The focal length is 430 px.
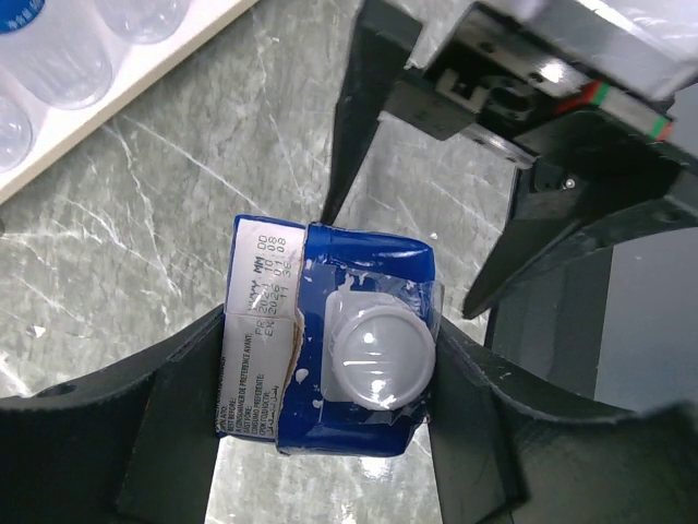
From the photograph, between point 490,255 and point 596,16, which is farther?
point 490,255

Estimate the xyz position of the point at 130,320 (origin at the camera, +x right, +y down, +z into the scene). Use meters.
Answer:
(-0.202, 0.052, 0.395)

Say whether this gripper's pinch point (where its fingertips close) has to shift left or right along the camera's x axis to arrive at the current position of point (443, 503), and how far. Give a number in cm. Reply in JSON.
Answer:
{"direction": "right", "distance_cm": 3.1}

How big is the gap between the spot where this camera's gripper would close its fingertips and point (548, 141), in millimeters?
111

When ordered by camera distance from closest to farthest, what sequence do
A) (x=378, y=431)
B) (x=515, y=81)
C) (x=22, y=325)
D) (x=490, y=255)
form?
(x=378, y=431)
(x=515, y=81)
(x=490, y=255)
(x=22, y=325)

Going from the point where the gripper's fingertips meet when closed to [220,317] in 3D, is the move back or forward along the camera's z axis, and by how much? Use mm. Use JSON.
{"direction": "back", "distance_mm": 20}

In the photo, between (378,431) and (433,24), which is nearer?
(378,431)

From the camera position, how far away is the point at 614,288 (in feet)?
1.48

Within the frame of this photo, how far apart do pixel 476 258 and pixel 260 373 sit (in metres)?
0.36

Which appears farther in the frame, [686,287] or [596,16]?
[686,287]

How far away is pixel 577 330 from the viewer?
44.0 centimetres

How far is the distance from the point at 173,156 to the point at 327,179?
0.501 feet

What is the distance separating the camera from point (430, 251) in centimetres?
13.0

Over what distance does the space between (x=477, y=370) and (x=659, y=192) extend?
0.355 feet

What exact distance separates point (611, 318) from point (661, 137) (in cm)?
36.6

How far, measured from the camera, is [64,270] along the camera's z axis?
15.48 inches

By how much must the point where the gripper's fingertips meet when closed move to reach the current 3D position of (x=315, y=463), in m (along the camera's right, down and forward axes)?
(-0.024, 0.168, 0.249)

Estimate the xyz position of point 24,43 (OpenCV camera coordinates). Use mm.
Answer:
(-207, -142, 271)

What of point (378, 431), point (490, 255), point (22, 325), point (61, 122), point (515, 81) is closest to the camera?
point (378, 431)

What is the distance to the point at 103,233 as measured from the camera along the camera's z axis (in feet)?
1.32

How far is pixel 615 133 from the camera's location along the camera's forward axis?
0.14m

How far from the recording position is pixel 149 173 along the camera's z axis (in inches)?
16.25

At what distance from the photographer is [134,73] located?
0.36 m

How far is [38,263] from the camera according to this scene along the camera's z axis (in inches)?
15.41

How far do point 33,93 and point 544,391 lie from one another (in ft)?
1.37

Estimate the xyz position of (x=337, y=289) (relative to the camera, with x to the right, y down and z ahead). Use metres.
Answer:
(-0.003, 0.007, 0.122)

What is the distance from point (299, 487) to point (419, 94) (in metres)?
0.36
